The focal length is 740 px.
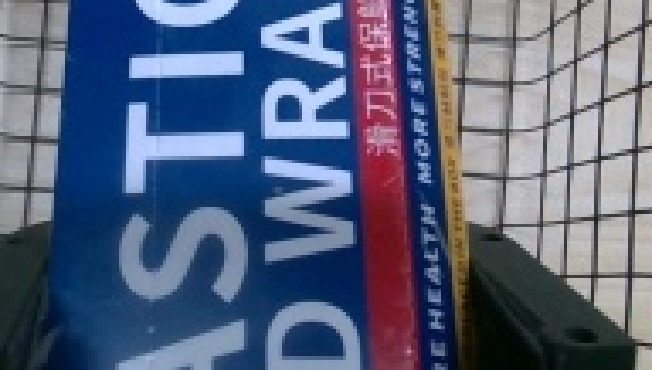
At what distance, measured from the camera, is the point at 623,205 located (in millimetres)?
222

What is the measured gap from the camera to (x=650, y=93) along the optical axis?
0.748 feet

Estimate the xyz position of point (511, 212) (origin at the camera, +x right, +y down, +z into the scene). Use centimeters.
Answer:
(4.9, 0.8, 21.5)

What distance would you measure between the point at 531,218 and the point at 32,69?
0.142 meters

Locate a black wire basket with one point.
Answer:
(609, 76)

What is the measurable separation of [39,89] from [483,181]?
0.124m

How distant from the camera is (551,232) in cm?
21.7

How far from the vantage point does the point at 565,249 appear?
0.214 meters

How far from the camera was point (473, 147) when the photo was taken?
214mm

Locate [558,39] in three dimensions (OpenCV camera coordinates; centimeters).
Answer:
(6.2, -4.0, 22.3)

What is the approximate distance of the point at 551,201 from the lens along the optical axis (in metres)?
0.218

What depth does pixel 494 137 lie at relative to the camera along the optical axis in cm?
21.6

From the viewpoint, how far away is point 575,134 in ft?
0.727
